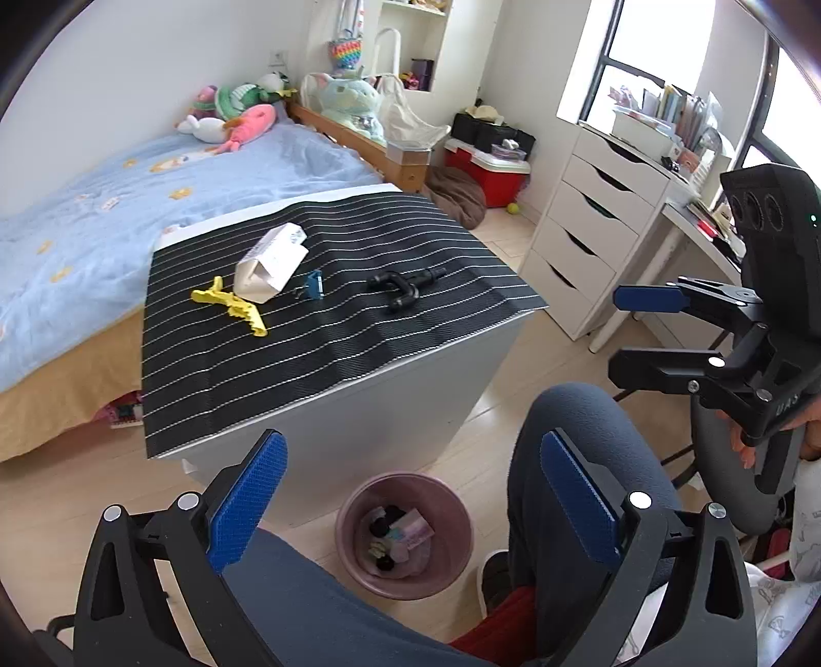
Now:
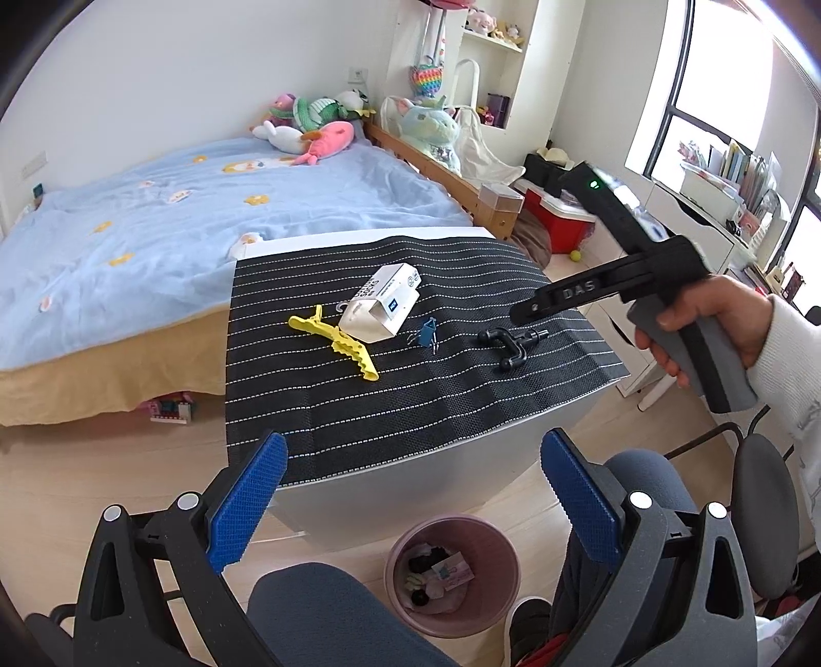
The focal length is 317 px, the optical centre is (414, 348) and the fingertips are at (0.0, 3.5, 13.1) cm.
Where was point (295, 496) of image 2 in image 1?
[201, 455]
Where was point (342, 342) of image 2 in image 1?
[235, 306]
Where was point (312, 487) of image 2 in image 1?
[210, 443]
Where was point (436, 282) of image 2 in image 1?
[332, 238]
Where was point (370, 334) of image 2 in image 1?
[261, 294]
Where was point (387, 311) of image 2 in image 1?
[268, 269]
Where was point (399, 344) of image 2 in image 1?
[290, 300]
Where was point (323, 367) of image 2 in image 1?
[221, 331]
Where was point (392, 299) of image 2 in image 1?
[272, 257]
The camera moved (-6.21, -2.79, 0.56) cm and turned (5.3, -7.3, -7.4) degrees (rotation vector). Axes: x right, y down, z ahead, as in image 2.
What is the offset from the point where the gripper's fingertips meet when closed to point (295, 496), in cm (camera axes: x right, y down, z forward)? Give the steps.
Match in image 1: (201, 455)
Lens distortion: too large to triangulate
Estimated depth ≈ 20.8 cm
Right of the camera ≈ -9.0 cm
Down from the camera ≈ 11.2 cm
Offset = (right, down, depth) - fingertips = (-9.0, 11.2, 20.8) - (0.0, 3.5, 13.1) = (-9.0, 7.7, 7.7) cm
Between the fingers? no
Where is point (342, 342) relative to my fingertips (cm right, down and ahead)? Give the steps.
Match in image 1: (235, 306)
Lens distortion: too large to triangulate
Estimated depth ≈ 26.8 cm
Right of the camera ≈ -6.2 cm
Down from the camera ≈ -0.4 cm
Offset = (right, down, depth) - fingertips = (-6.2, -0.4, 26.8) - (0.0, 3.5, 13.1) = (-6.2, -3.9, 13.7) cm
Between the fingers? no
